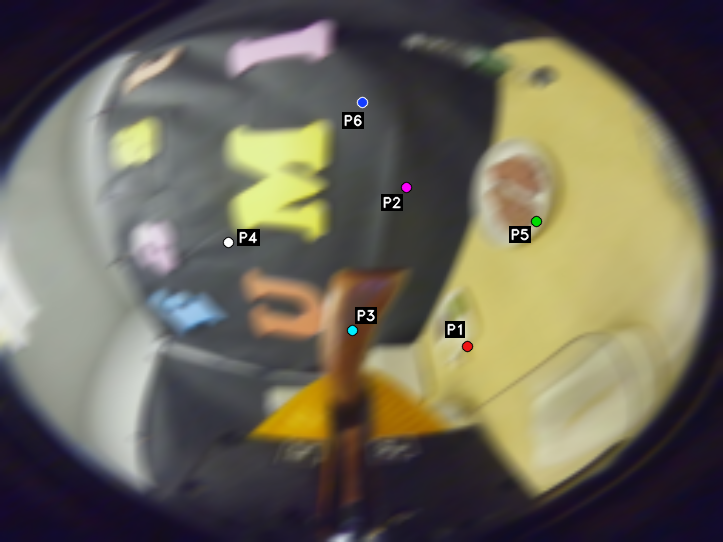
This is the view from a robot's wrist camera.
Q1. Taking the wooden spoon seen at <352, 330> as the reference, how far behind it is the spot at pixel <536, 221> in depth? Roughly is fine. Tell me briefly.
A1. The gap is 177 mm.

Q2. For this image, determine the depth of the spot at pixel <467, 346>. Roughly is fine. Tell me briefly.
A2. It's about 473 mm away.

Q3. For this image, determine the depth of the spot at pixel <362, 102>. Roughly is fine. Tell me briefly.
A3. It's about 438 mm away.

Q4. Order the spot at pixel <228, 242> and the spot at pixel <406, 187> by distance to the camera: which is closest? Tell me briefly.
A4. Should be the spot at pixel <406, 187>.

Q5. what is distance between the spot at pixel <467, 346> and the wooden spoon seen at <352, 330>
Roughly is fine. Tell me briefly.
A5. Somewhere around 475 mm.

